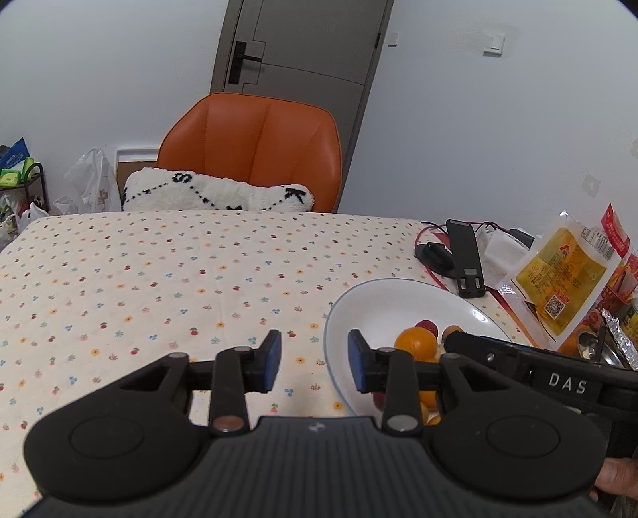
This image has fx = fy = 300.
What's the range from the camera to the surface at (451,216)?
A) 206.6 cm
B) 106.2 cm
B)
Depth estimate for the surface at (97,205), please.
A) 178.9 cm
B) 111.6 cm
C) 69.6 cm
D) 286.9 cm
B)
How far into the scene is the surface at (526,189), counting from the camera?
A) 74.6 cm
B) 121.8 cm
A)
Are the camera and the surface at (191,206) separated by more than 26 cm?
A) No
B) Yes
B)
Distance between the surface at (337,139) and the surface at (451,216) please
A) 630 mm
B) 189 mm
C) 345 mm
A)
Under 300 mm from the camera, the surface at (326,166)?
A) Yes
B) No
B)
